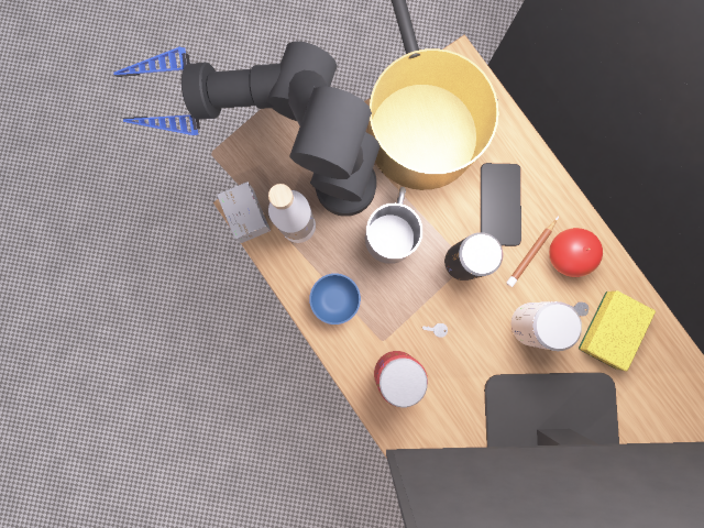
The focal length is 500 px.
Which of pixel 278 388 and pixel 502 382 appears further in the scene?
pixel 278 388

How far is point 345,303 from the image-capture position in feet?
2.785

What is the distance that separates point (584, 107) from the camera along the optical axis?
1005 millimetres

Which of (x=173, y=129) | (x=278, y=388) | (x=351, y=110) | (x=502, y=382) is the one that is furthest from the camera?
(x=278, y=388)

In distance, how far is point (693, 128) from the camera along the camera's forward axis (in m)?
0.803

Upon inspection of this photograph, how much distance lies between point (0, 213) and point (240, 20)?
3.231 ft

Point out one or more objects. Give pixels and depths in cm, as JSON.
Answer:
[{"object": "mug", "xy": [393, 231], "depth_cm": 86.1}, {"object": "bottle", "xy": [290, 213], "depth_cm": 68.5}, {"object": "jar", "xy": [400, 378], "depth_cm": 73.1}, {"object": "can", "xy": [547, 325], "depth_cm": 74.3}]

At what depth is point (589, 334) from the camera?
0.835 metres

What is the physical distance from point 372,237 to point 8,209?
1.334m

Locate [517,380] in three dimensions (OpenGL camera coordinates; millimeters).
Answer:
(278, -195, -833)

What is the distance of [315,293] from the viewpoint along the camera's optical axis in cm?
83.6

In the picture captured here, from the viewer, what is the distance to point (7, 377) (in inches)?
59.96

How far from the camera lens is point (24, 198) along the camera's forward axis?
5.166 feet

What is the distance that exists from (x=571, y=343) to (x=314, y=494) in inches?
41.31

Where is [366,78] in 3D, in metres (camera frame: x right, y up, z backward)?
(0.048, 0.604, -1.619)

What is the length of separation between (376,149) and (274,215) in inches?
6.98

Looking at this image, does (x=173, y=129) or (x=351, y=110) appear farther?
(x=173, y=129)

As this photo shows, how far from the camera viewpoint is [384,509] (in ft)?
4.906
